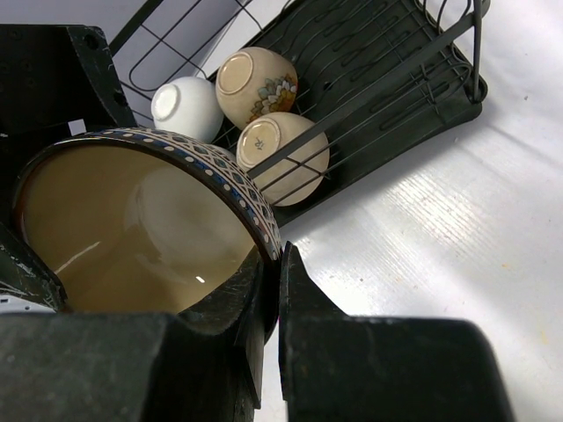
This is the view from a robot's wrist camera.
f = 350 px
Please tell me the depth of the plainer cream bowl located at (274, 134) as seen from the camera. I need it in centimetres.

38.2 centimetres

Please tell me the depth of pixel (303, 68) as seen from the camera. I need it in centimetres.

50.3 centimetres

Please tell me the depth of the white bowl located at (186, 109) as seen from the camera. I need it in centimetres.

48.4 centimetres

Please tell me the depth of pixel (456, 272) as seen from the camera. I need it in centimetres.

37.1 centimetres

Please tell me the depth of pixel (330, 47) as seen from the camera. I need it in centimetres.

48.4 centimetres

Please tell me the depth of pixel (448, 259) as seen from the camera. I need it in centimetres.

37.8 centimetres

